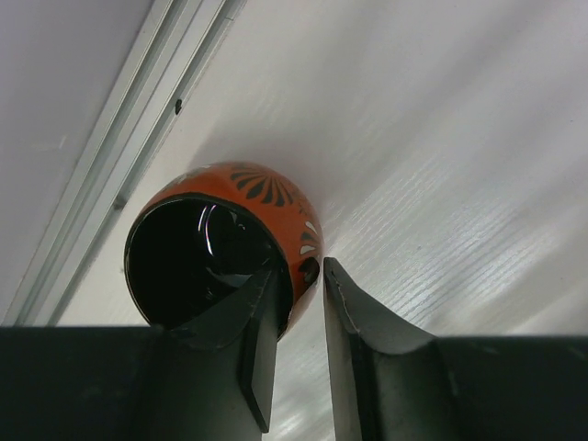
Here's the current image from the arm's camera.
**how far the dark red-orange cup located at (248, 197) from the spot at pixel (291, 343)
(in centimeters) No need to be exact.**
11

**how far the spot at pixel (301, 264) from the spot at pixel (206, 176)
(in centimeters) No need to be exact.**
5

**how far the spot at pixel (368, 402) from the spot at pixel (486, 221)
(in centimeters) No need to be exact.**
13

